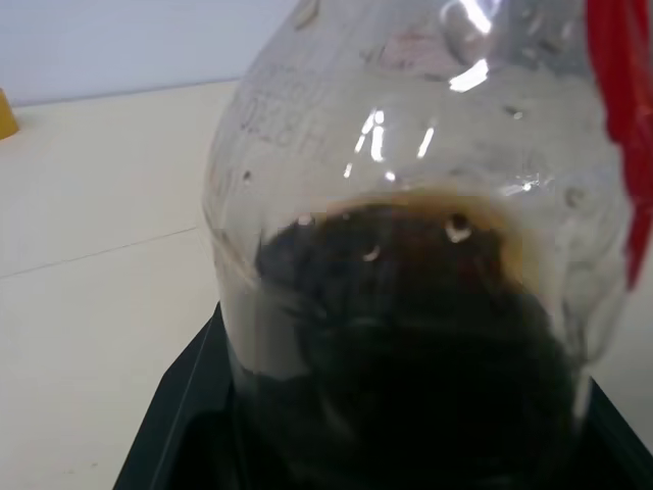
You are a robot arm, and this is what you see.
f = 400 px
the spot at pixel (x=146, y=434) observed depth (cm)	6
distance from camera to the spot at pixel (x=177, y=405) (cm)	6
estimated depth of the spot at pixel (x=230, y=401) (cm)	6
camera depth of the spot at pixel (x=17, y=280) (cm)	22
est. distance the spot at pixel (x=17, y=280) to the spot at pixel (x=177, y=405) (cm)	22
